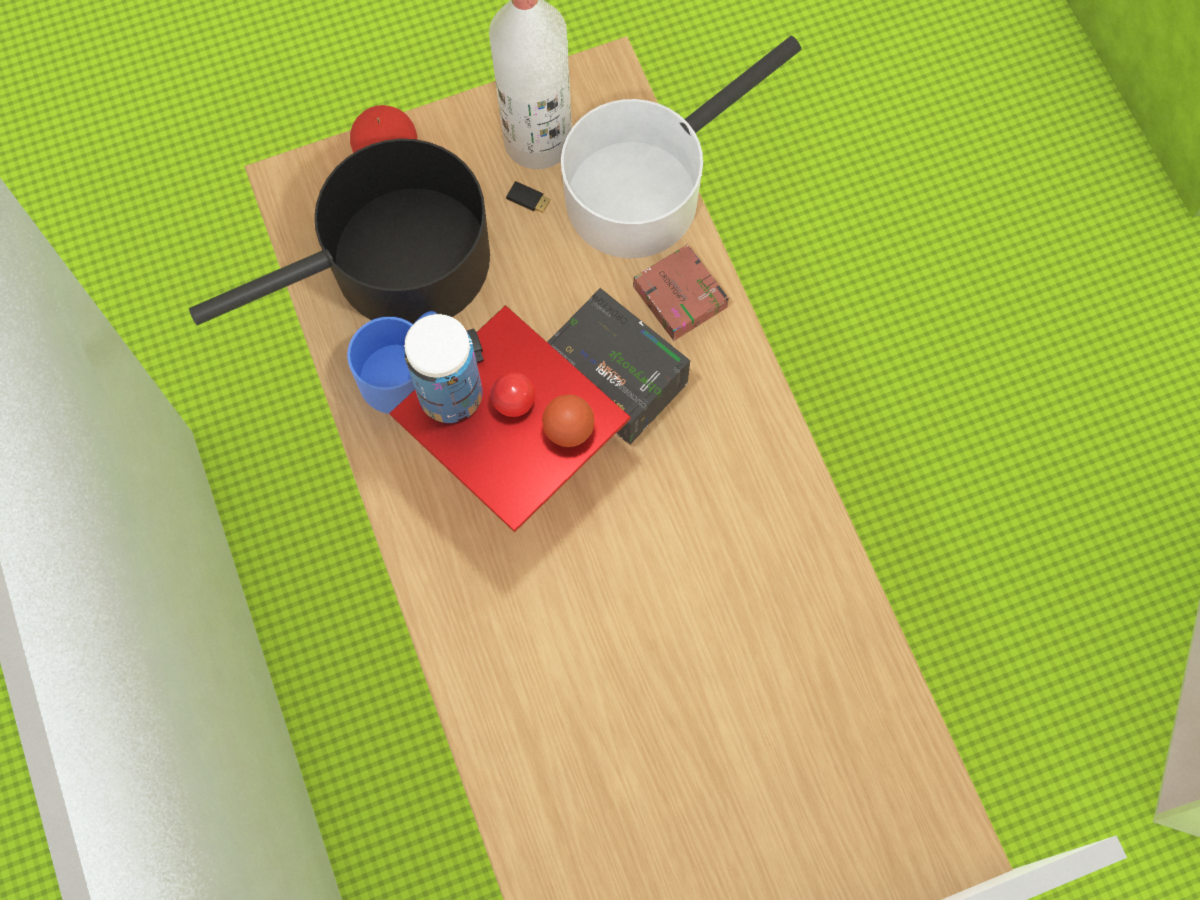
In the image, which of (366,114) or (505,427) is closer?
(505,427)

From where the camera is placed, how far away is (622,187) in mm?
1951

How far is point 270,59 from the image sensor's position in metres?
2.894

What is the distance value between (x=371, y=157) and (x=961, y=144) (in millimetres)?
1344

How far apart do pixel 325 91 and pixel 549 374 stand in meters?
1.350

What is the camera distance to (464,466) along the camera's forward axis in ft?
5.578

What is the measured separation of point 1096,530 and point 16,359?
1745 millimetres

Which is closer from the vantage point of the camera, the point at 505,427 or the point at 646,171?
the point at 505,427

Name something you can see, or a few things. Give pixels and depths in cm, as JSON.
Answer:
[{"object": "pot", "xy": [389, 236], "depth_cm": 193.2}]

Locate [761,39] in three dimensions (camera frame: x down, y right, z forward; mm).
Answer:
(-765, 301, 2896)

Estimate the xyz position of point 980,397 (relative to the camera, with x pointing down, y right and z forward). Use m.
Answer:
(-0.090, 0.650, 2.654)

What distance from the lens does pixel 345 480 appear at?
2617mm

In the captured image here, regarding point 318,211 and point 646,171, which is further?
point 646,171

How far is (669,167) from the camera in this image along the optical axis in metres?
1.959

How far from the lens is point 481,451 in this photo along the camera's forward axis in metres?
1.706

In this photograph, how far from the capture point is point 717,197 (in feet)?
9.144

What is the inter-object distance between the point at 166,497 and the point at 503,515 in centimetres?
68.6

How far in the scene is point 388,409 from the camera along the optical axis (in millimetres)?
1843
